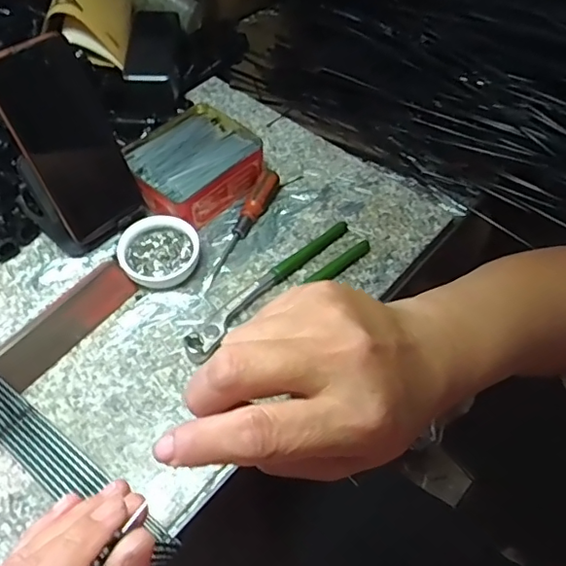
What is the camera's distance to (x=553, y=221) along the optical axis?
21.48 inches

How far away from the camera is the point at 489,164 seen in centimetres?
59.0

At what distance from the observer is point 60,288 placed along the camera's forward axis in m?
0.508

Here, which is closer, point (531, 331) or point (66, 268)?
point (531, 331)

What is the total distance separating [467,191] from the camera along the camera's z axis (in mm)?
603

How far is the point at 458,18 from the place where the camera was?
640 mm

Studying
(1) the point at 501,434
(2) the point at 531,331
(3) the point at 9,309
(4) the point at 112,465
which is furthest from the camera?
(1) the point at 501,434

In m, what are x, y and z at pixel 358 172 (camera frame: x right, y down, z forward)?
(0.083, -0.122, 0.604)

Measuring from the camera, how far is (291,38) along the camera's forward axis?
2.356 ft

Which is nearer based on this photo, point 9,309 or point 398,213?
point 9,309

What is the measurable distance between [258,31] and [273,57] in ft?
0.359

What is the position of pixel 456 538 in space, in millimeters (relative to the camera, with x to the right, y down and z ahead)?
(171, 252, 539)

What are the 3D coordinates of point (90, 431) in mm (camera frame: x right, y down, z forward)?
(-151, 117, 431)

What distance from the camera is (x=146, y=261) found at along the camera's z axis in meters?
0.516

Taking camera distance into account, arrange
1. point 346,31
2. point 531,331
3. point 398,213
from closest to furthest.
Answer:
point 531,331
point 398,213
point 346,31

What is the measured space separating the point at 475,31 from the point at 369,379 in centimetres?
57.4

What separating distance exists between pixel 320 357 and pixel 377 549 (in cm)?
40.1

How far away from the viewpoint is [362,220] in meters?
0.561

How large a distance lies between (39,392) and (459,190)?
1.539 ft

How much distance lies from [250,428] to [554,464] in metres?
0.961

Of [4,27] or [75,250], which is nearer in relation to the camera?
[75,250]

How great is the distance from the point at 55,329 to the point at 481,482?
0.898m

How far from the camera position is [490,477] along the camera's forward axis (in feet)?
3.441
